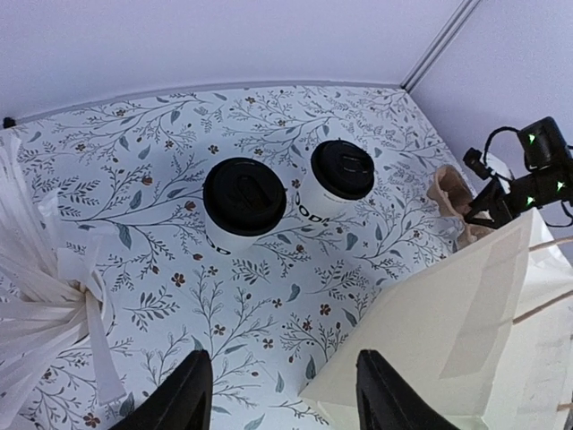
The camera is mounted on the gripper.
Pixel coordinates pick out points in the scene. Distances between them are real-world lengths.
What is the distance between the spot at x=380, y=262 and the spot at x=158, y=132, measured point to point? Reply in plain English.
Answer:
Measured in 3D, the distance from the spot at x=380, y=262 to the spot at x=158, y=132 is 40.9 cm.
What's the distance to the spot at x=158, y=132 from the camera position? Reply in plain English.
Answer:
The picture puts the spot at x=158, y=132 at a depth of 44.7 cm.
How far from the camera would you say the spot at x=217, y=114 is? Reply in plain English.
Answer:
The camera sees the spot at x=217, y=114 at a depth of 50.2 cm.
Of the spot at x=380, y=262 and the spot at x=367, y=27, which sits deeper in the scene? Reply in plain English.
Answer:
Looking at the spot at x=380, y=262 and the spot at x=367, y=27, the one further back is the spot at x=367, y=27.
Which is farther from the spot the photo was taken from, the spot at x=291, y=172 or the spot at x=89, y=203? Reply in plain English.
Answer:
In terms of distance to the camera, between the spot at x=291, y=172 and the spot at x=89, y=203 the larger belongs to the spot at x=291, y=172.
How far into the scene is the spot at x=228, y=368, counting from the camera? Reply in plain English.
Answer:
The spot at x=228, y=368 sits 32.3 cm from the camera.
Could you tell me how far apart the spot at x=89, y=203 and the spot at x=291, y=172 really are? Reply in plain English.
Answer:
The distance separating the spot at x=89, y=203 and the spot at x=291, y=172 is roughly 31.2 cm.
